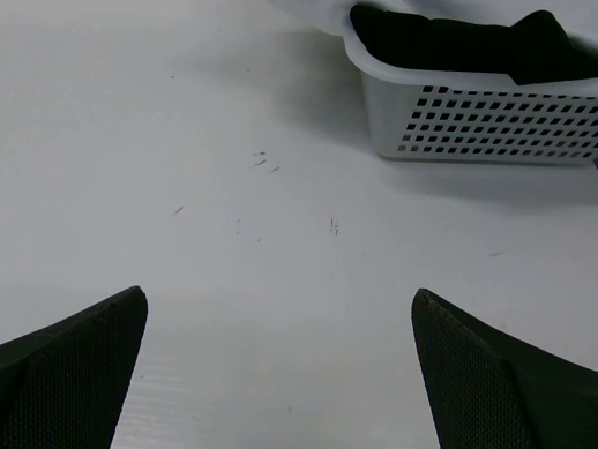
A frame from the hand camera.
> Need the farther of the spot at (238, 39) and the spot at (418, 151) from the camera. Answer in a sentence.
The spot at (238, 39) is farther.
> Determine whether the spot at (324, 181) is positioned at a distance of less than 20 cm from the camera. Return a boolean.
False
> Straight-line distance, the spot at (418, 151) to the spot at (324, 181)? Tell me briefly.
Estimated: 8.2 cm.
> How far are the spot at (458, 417) and the spot at (484, 152) from each other? Tell me briefly.
31.3 cm or so.
> Tell me how far into the scene the spot at (458, 417) sits, measured from the camera. Answer in a sentence.
It's 10.4 cm away.
> The spot at (484, 152) is how far from the camera? Tell me briefly.
About 37.6 cm.
> Estimate depth: the spot at (176, 376). Tell me briefly.
About 26.0 cm.
